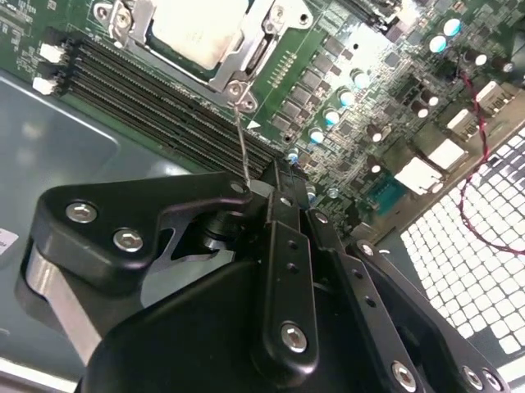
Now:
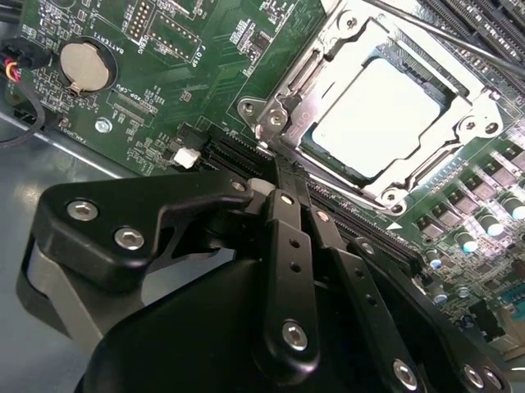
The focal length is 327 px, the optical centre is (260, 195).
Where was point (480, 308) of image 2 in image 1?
[351, 208]
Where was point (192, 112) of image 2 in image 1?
[60, 20]
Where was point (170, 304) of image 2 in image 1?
on the gripper
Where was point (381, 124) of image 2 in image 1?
[204, 16]
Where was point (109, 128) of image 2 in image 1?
out of view
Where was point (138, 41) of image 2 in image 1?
out of view
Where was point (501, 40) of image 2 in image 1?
out of view
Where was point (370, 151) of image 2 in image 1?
[203, 43]
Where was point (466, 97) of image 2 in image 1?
out of view
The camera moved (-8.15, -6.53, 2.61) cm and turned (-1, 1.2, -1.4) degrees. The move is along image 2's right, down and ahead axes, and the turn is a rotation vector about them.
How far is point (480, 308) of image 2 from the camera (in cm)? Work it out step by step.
Same point in image 1: (351, 208)
Lens distortion: small
Corrected for the turn = (351, 208) rotated by (1, -1.2, 1.4) degrees = (343, 204)
Disparity in x = 343 - 480 = -137 px
Pixels from centre = 343 - 260 = 83 px
Depth = (focal length * move right - pixels from centre * move ahead) / disparity = (327 * (-8.15) - 83 * 2.61) / (-137) = (-2665.05 - 216.63) / (-137) = -2881.68 / (-137) = 21.0 cm
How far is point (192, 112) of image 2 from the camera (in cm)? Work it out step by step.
Same point in image 1: (60, 20)
Lens distortion: small
Corrected for the turn = (60, 20) rotated by (1, -1.2, 1.4) degrees = (53, 5)
Disparity in x = 53 - 192 = -139 px
Pixels from centre = 53 - 260 = -207 px
Depth = (focal length * move right - pixels from centre * move ahead) / disparity = (327 * (-8.15) - (-207) * 2.61) / (-139) = (-2665.05 - (-540.27)) / (-139) = -2124.78 / (-139) = 15.3 cm
